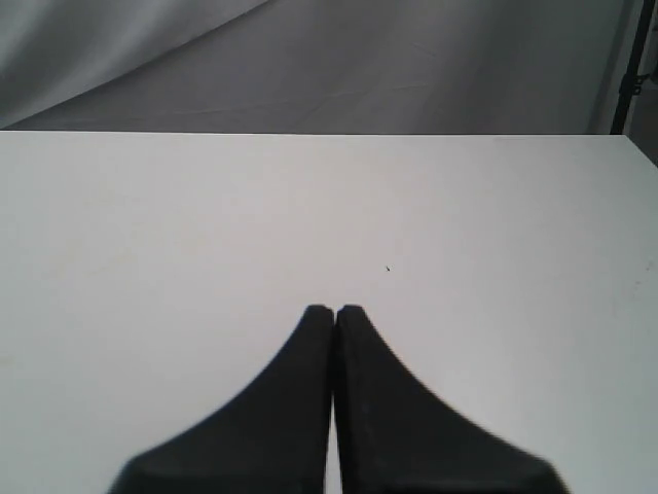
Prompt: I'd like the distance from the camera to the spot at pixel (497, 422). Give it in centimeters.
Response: I'd estimate 32 cm.

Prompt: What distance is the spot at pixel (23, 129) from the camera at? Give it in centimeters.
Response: 119 cm.

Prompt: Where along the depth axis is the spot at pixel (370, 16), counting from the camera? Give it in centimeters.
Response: Roughly 100 cm.

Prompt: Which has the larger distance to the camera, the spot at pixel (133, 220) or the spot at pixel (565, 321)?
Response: Farther: the spot at pixel (133, 220)

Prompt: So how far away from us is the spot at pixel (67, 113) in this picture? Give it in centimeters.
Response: 116 cm.

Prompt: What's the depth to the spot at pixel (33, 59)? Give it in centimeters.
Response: Depth: 109 cm.

